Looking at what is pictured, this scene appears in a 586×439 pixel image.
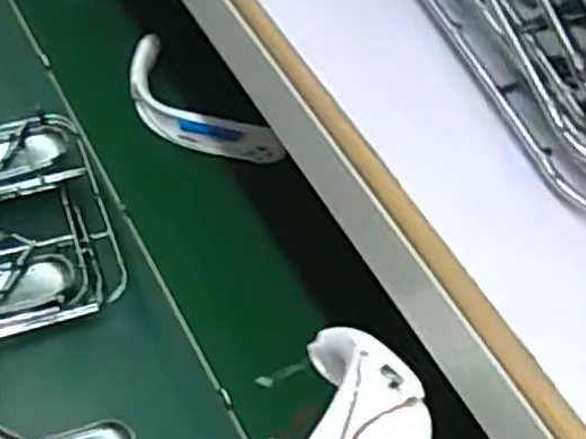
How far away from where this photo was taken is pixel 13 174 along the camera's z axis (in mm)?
763

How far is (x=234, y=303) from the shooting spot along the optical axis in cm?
102.8

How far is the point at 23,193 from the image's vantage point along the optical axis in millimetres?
788

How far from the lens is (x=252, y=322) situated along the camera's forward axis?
3.362ft

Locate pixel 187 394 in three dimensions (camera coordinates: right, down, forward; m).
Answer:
(-0.106, 0.174, 0.775)

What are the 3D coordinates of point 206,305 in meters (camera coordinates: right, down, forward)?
(-0.117, 0.115, 1.035)

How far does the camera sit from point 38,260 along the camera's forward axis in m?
0.759

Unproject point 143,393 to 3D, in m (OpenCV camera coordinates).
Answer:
(-0.150, 0.174, 0.773)

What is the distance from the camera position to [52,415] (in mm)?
757

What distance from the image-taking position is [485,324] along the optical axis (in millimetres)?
326

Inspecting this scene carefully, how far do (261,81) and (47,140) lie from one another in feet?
0.796

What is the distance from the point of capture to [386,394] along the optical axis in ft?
1.098

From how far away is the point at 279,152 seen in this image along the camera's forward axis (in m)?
0.905
